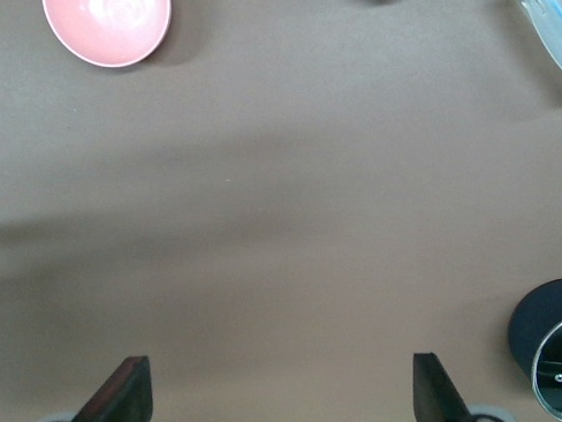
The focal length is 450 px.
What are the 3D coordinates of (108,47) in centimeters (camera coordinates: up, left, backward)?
(18.7, 19.6, -51.7)

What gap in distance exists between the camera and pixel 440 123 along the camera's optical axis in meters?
0.534

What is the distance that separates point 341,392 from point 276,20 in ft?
1.687

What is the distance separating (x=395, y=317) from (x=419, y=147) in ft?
0.779

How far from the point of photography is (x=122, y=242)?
2.002 feet

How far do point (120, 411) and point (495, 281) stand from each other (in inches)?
22.32

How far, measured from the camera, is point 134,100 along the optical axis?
1.827ft

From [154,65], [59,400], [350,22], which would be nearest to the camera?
[350,22]

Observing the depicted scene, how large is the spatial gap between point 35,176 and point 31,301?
179 mm

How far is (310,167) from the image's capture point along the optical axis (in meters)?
0.562

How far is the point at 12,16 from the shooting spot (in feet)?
1.775

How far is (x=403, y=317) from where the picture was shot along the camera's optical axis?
61.0 centimetres

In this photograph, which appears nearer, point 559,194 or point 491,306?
point 559,194

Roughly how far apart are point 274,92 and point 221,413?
469 mm

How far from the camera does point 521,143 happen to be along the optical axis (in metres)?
0.532

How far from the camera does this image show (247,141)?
1.835 feet

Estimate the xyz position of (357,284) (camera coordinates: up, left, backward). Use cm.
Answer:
(-9.9, -10.4, -60.1)

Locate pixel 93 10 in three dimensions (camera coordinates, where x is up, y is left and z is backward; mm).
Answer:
(228, 212, -513)

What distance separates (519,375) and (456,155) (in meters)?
0.341

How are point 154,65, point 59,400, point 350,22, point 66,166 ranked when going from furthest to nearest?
point 59,400 > point 66,166 > point 154,65 > point 350,22

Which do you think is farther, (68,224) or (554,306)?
(68,224)

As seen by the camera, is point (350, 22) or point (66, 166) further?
point (66, 166)

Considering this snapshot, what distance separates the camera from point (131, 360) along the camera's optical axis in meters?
0.148
